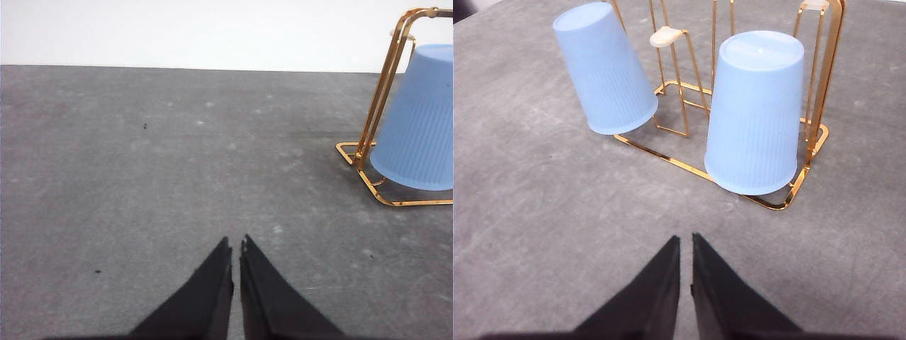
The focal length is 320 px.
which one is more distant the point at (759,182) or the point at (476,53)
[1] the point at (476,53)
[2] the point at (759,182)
[1]
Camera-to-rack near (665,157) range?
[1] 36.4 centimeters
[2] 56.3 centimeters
[1]
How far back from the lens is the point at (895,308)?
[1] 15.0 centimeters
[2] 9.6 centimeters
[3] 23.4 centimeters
[3]
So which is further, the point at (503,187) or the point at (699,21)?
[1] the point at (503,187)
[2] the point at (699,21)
[2]
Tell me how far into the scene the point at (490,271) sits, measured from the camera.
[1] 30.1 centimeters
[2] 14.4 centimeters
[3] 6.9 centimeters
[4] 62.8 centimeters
[1]
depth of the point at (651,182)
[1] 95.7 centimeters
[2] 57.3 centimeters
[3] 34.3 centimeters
[3]
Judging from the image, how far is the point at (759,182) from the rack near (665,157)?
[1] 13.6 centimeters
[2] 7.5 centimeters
[1]
